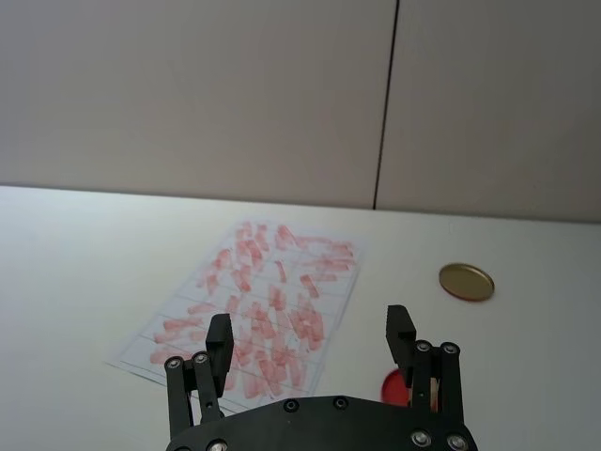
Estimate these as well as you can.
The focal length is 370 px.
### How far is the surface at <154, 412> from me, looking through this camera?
About 13.1 in.

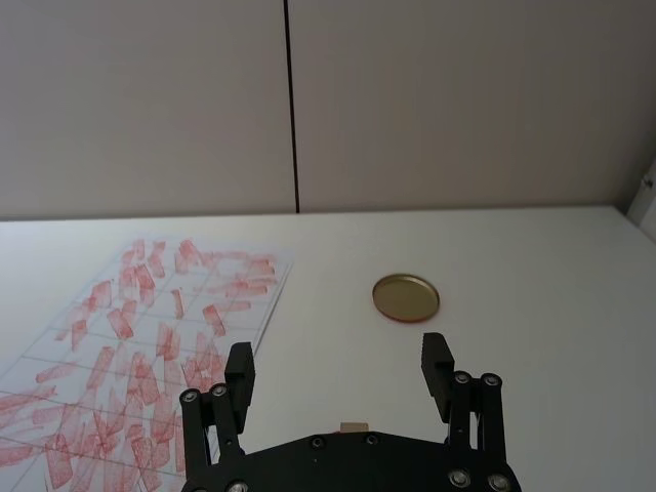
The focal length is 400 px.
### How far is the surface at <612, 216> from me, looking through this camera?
About 20.5 in.

